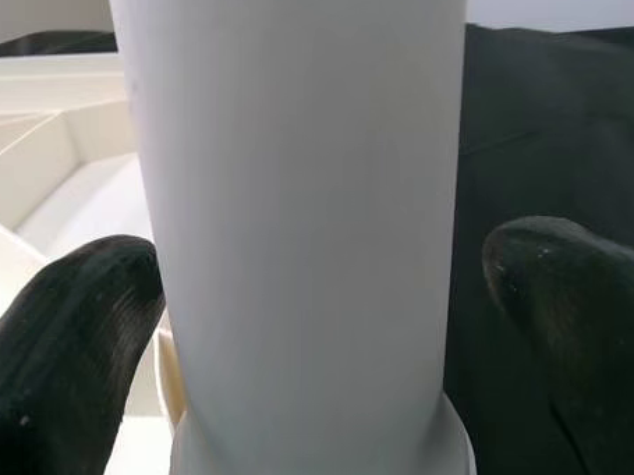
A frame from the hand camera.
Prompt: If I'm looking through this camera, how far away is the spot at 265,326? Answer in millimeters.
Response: 66 mm

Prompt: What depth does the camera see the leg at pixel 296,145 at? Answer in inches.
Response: 2.3 in

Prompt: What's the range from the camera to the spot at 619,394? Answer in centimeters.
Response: 7.1 cm

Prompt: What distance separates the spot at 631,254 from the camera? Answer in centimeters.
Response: 8.1 cm

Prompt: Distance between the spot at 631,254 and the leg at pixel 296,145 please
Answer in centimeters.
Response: 5.3 cm

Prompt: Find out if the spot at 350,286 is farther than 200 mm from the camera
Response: No

